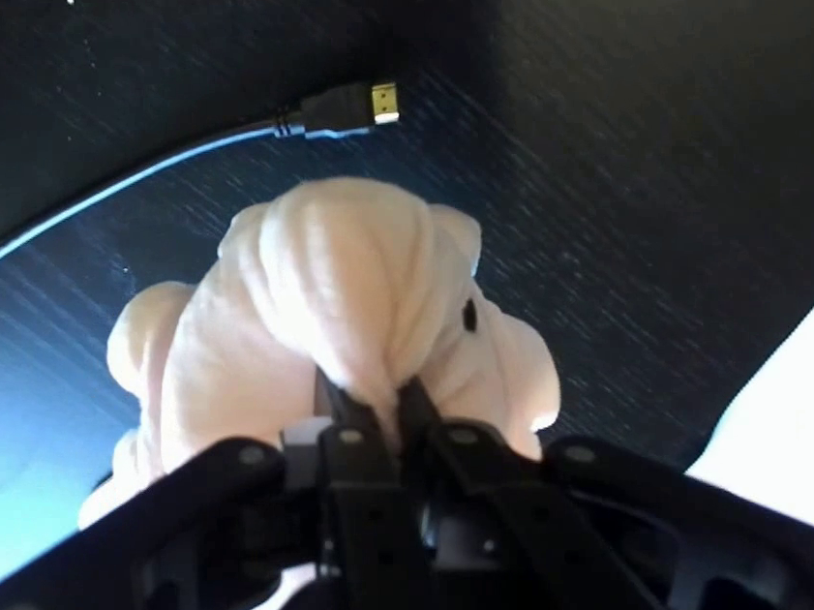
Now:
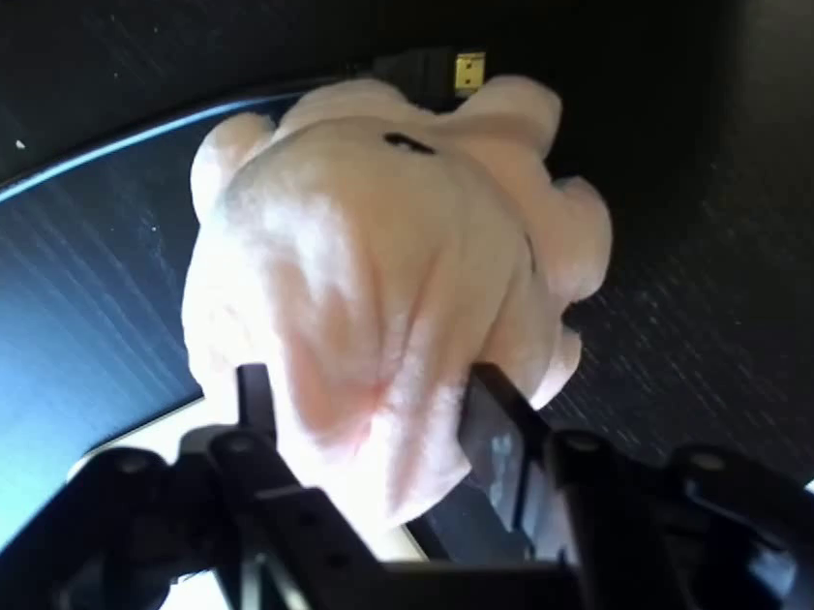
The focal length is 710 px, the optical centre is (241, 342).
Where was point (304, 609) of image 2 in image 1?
on the gripper
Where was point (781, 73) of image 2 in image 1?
[641, 53]
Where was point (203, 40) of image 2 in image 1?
[144, 97]
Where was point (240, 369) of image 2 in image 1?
moved
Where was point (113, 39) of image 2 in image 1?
[62, 108]
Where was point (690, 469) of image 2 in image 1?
on the gripper
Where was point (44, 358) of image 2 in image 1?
[40, 407]
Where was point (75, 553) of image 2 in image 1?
on the gripper
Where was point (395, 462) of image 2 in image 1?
hidden
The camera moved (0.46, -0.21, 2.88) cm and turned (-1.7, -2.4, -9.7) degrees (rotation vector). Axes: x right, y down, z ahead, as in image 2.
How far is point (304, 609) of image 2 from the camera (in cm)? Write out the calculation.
Match in image 1: it moves with the camera, so can't triangulate
Depth ≈ 8.2 cm
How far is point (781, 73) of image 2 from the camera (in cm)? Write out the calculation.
Match in image 1: (641, 53)
Lens distortion: small
Corrected for the turn = (641, 53) rotated by (1.7, 2.4, 9.7) degrees = (733, 97)
Shift in x = 733 - 781 = -48 px
Pixels from centre = 733 - 241 = 492 px
Depth = (focal length × move right - pixels from centre × move ahead) / shift = (710 × 0.46 - 492 × 2.88) / (-48) = (326.6 - 1416.96) / (-48) = -1090.36 / (-48) = 22.7 cm
